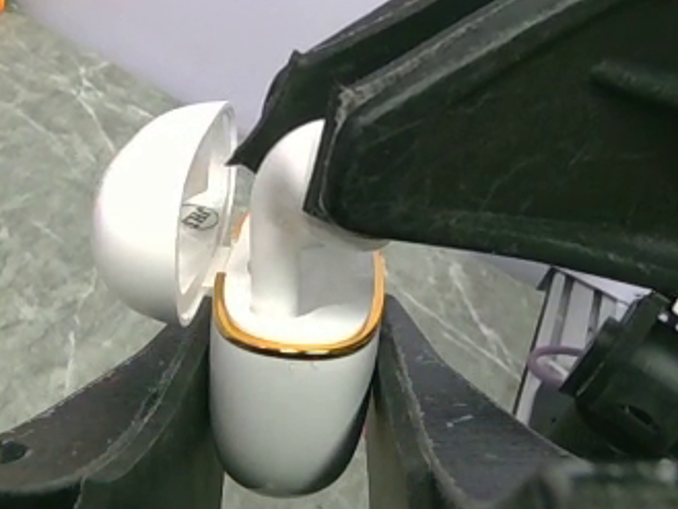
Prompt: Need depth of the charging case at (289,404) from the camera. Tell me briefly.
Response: Roughly 3.9 inches.

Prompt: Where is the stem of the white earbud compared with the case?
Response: The earbud's stem is over the open case, between the gripper's jaw and the gold-coloured rim.

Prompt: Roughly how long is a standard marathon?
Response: About 42 kilometres.

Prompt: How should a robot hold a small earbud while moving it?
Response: Gently but securely, without squeezing hard.

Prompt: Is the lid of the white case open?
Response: Yes, it's open.

